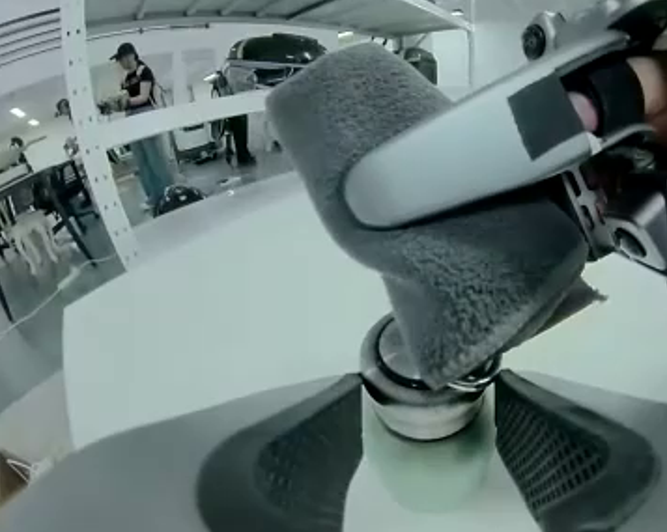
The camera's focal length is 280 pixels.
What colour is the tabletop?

White

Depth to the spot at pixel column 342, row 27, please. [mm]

1345mm

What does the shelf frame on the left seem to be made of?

White-painted metal

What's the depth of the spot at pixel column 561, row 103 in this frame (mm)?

65mm

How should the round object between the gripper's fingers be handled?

Grip it gently but firmly around its sides and keep it upright.

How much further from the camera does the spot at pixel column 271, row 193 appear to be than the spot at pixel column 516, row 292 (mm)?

1123mm

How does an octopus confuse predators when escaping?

It can squirt a cloud of ink to hide its escape.

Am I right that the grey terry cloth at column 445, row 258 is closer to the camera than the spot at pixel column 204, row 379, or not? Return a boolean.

true

